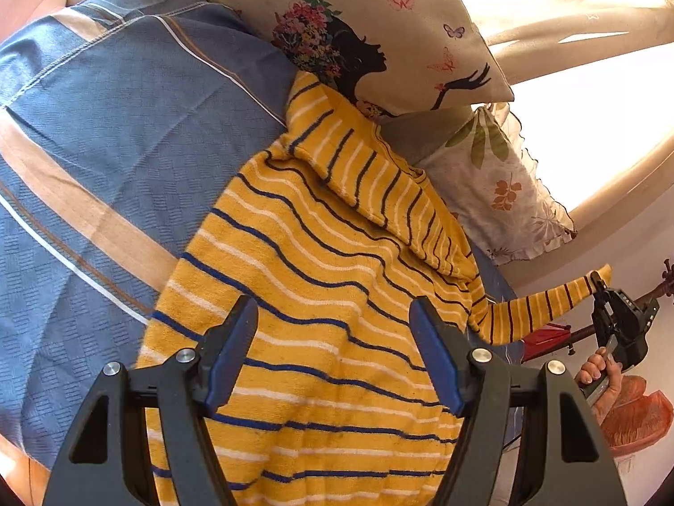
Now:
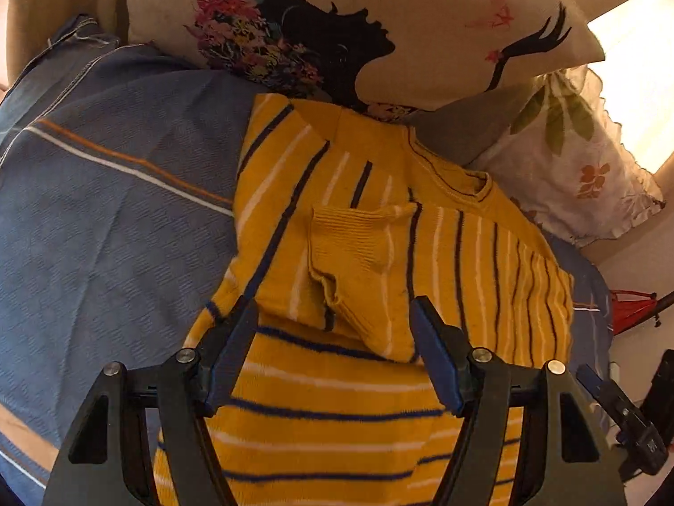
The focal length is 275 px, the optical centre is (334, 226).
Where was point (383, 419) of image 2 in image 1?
[348, 253]
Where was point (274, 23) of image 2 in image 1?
[330, 35]
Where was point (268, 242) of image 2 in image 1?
[305, 132]
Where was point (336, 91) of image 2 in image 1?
[343, 85]
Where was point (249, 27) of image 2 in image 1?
[314, 31]
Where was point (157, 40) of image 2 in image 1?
[246, 12]
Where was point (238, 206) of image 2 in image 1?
[290, 113]
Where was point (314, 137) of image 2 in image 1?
[327, 103]
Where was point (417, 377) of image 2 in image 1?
[368, 240]
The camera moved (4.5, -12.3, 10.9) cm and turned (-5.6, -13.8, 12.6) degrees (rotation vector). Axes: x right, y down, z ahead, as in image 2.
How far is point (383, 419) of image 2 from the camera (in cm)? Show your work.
In image 1: (348, 253)
Lens distortion: too large to triangulate
Estimated depth ≈ 13.2 cm
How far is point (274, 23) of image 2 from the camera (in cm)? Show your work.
In image 1: (330, 35)
Lens distortion: too large to triangulate
Estimated depth ≈ 14.5 cm
